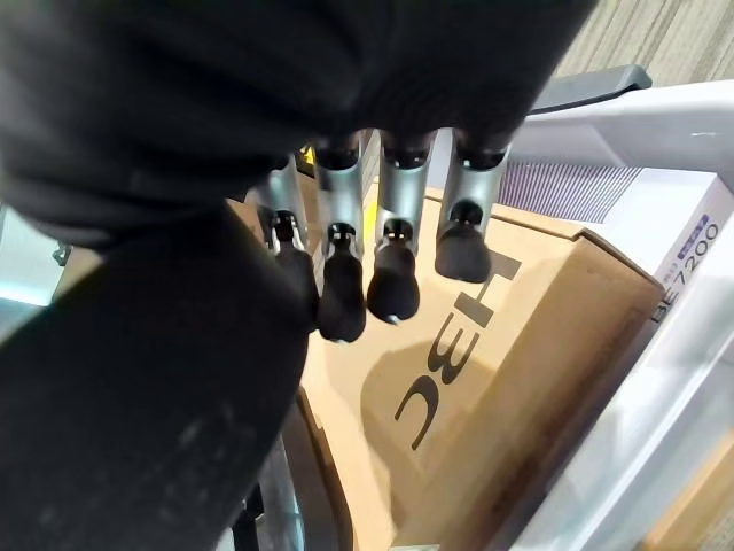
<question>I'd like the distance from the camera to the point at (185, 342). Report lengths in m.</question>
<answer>about 0.060 m</answer>
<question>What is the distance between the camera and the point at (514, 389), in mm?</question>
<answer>about 207 mm</answer>
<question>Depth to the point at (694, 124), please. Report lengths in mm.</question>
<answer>about 253 mm</answer>
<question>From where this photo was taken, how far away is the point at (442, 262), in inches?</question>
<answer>about 4.7 in</answer>
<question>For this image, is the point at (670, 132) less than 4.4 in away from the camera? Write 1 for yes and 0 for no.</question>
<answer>0</answer>
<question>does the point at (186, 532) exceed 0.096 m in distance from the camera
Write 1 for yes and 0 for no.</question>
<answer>0</answer>
